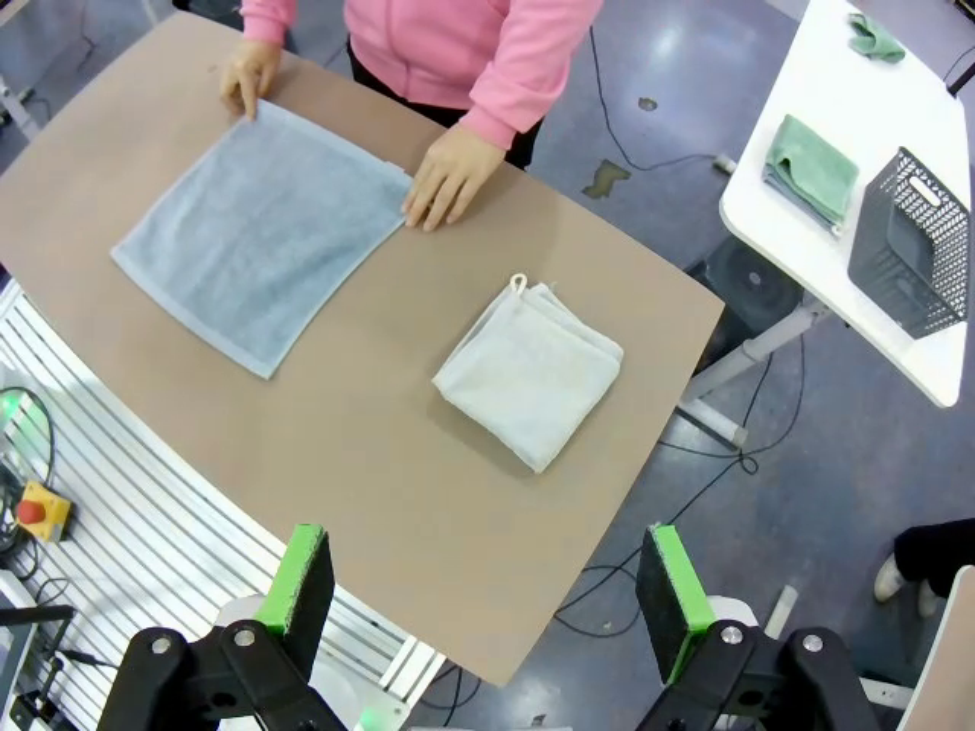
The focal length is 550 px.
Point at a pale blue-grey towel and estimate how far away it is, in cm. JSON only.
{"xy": [259, 229], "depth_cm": 70.4}
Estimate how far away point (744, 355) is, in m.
1.204
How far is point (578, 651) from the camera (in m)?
1.434
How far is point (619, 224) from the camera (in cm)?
180.4
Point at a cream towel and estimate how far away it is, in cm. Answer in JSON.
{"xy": [530, 370], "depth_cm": 65.2}
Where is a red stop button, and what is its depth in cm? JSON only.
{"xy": [35, 510], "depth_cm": 60.1}
